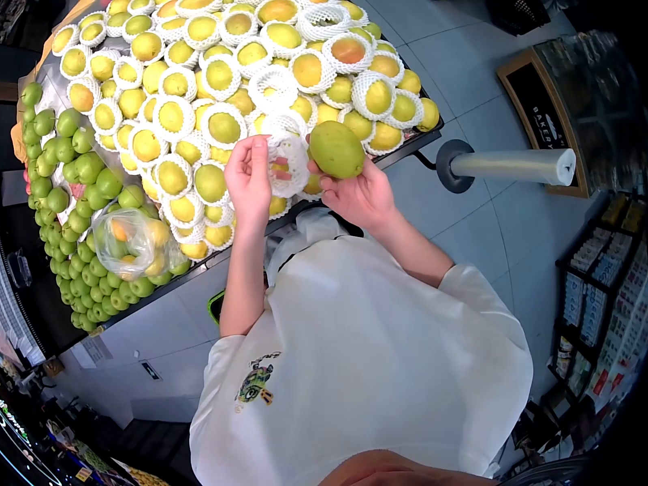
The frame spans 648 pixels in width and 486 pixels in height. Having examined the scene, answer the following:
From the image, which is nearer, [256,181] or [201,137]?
[256,181]

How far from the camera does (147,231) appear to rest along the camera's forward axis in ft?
1.483

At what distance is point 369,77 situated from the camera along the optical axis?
372 millimetres

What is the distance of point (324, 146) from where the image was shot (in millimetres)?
261

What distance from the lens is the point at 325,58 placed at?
361 millimetres

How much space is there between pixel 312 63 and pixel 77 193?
73.9cm

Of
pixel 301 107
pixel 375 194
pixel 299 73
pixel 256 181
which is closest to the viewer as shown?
pixel 256 181

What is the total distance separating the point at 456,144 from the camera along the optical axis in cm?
45.7

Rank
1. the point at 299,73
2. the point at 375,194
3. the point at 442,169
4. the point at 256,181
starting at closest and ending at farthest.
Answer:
the point at 256,181 < the point at 375,194 < the point at 299,73 < the point at 442,169

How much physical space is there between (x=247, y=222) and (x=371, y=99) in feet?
1.008

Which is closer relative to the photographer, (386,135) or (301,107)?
(301,107)

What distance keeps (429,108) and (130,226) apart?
740 millimetres

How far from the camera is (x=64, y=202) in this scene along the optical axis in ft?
1.431

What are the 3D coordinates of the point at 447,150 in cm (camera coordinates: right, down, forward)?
(27.4, -19.2, 46.5)

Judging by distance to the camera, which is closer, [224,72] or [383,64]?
[224,72]

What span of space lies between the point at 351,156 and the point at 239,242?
0.647 feet

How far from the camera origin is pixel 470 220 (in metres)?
1.439

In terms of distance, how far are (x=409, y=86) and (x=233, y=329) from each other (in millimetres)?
595

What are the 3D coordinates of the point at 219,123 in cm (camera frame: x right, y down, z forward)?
(-18.3, -21.5, 38.0)

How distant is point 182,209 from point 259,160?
0.255 metres

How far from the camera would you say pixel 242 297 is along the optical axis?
387 mm

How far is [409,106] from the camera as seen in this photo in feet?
1.449

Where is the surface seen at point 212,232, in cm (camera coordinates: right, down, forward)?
(-25.4, -2.2, 52.9)
